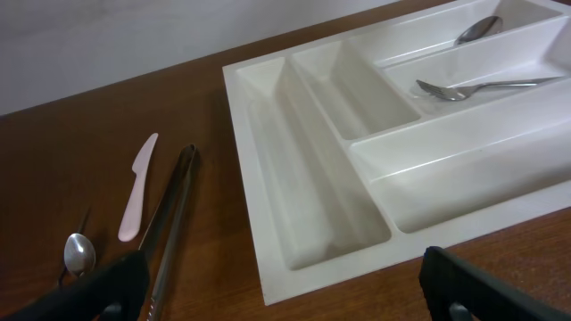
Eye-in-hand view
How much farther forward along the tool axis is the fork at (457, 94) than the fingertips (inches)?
10.8 in

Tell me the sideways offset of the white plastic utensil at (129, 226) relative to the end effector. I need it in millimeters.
left by 161 mm

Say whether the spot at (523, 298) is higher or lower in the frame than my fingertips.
lower

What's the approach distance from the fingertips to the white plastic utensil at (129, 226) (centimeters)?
16.5 cm

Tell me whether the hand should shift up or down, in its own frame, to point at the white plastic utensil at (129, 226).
down

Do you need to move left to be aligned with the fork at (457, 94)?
no

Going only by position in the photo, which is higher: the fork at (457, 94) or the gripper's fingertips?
the fork at (457, 94)

